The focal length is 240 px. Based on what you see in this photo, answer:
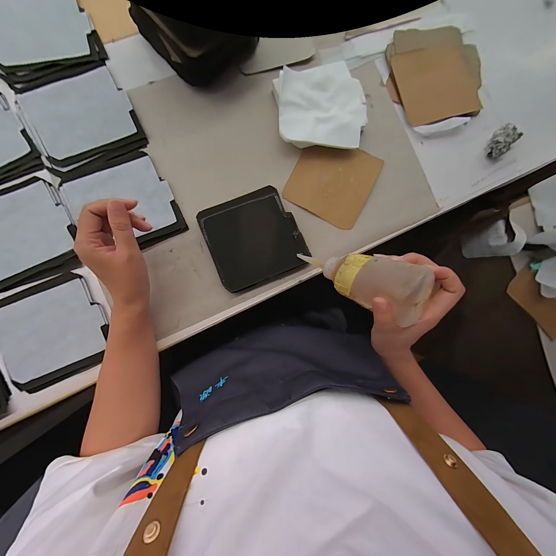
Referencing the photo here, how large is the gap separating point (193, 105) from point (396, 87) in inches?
13.38

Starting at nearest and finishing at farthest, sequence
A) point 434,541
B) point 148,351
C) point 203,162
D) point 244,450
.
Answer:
point 434,541 → point 244,450 → point 148,351 → point 203,162

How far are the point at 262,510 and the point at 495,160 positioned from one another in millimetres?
595

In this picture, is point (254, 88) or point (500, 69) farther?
point (500, 69)

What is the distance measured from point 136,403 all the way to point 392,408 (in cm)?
30.3

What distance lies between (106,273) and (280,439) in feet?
0.81

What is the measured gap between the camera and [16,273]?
1.089 ft

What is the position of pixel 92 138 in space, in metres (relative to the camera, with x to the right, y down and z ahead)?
(-0.273, -0.206, 0.350)

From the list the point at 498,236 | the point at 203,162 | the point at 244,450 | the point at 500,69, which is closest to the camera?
the point at 244,450

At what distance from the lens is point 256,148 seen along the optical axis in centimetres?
38.9

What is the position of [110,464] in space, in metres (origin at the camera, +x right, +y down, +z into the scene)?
(-0.176, 0.196, 0.250)

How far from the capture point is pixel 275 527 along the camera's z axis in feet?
0.52

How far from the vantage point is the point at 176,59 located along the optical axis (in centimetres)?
33.1

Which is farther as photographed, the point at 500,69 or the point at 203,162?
the point at 500,69

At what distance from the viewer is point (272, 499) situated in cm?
17.1

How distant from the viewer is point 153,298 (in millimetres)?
351

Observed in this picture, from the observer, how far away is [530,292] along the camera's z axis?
43.4cm

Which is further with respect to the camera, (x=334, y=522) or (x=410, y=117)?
(x=410, y=117)

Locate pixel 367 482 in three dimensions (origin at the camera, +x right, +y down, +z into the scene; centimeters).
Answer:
(6.7, 15.4, 17.9)

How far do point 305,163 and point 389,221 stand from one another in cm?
16.7

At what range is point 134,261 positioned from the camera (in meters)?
0.28

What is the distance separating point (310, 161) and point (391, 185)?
0.456 feet

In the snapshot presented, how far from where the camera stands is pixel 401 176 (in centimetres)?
39.7
